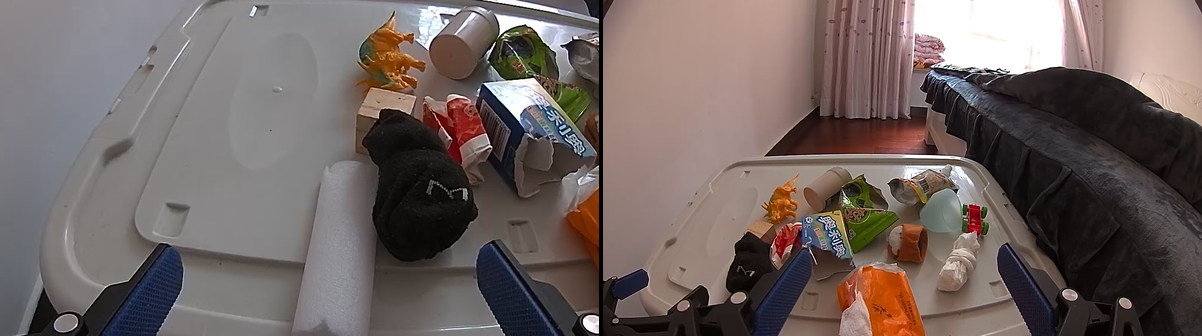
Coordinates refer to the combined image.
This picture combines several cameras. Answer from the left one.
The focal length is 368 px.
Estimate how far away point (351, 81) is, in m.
0.318
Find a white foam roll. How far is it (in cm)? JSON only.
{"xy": [335, 254], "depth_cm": 18.6}
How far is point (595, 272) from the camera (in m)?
0.184
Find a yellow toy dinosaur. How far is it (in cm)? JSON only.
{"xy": [388, 55], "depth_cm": 29.6}
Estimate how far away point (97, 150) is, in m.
0.249
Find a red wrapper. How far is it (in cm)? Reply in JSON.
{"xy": [459, 129], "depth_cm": 23.8}
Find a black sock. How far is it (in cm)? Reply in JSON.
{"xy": [417, 194], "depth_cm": 17.4}
